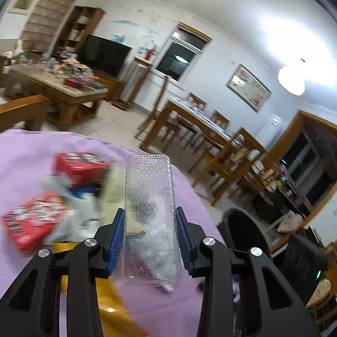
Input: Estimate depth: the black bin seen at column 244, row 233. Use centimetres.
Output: Around 52.1 cm.
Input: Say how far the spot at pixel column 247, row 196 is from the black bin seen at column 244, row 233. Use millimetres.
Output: Around 2900 mm.
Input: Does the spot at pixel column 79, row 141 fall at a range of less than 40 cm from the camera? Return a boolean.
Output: True
